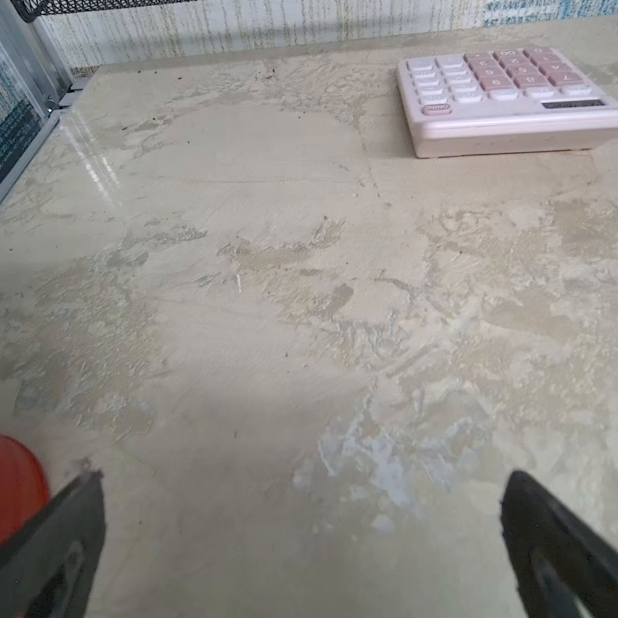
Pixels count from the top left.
- what correction lines the end effector up with the pink calculator? horizontal and vertical
(Unit: mm)
= right by 127; up by 57
- Is the pink calculator still farther away than 85 mm along the line the tool tip is pointing?
= Yes
